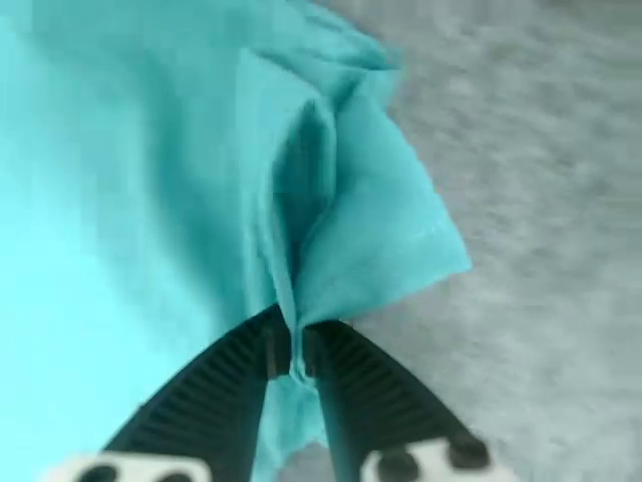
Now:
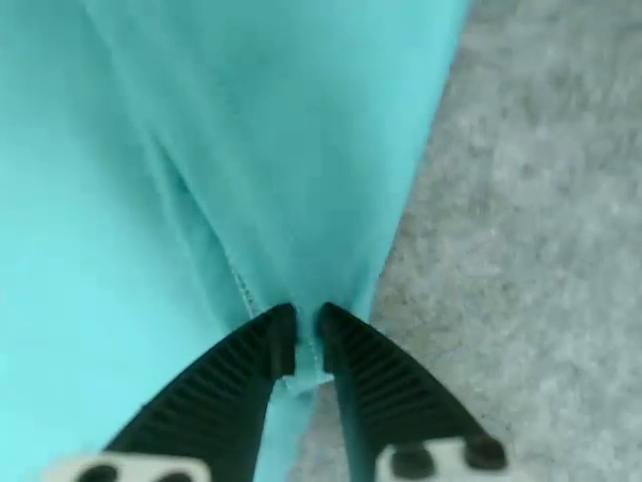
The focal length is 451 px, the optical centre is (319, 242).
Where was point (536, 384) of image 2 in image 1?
hidden
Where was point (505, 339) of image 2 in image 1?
hidden
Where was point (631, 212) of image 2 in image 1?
[500, 296]
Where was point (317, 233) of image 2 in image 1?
hidden
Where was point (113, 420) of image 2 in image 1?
out of view
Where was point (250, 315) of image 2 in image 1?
hidden
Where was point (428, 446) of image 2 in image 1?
on the gripper
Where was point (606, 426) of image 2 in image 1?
out of view
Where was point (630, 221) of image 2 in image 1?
[502, 304]
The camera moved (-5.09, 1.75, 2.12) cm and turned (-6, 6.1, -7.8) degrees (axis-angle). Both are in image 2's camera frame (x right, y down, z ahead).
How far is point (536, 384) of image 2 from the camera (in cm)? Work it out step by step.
Match in image 1: hidden, so can't triangulate
Depth ≈ 15.7 cm
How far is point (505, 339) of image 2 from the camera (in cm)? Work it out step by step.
Match in image 1: hidden, so can't triangulate
Depth ≈ 15.0 cm
